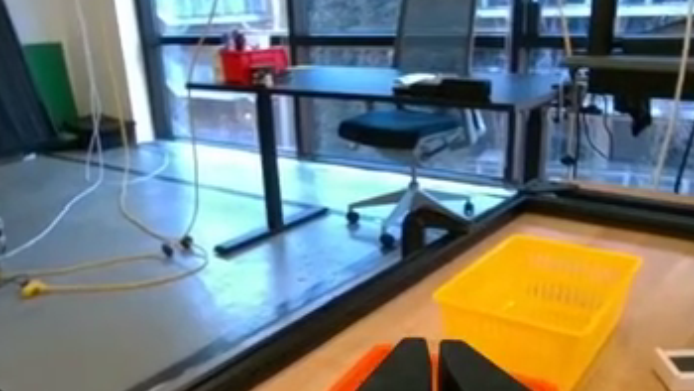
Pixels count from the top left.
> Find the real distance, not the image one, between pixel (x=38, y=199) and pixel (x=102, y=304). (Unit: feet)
5.7
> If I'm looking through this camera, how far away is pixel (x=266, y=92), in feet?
8.3
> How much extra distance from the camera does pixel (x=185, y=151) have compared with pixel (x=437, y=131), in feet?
6.4
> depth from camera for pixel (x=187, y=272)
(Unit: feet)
9.2
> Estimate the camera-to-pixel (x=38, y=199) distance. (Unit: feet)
13.0
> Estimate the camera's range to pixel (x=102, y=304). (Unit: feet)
8.4
